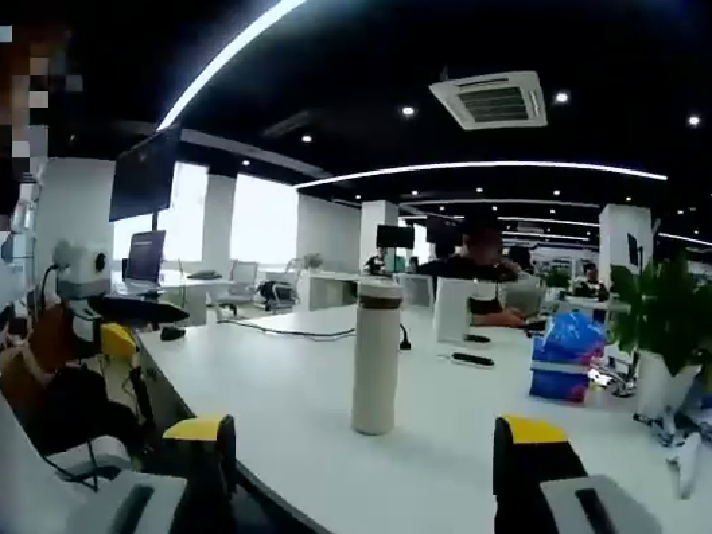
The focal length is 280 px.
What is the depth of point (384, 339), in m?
0.371
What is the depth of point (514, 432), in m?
0.085
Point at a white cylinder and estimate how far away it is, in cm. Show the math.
Position in the image: (380, 297)
Edge pixels: (355, 356), (397, 358)
Apparent size = sqrt((397 - 355)**2 + (358 - 356)**2) = 42 px
Physical size ~ 5.7 cm
Distance from the camera = focal length * physical size / apparent size = 280 * 5.7 / 42 = 38.0 cm
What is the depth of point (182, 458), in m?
0.067
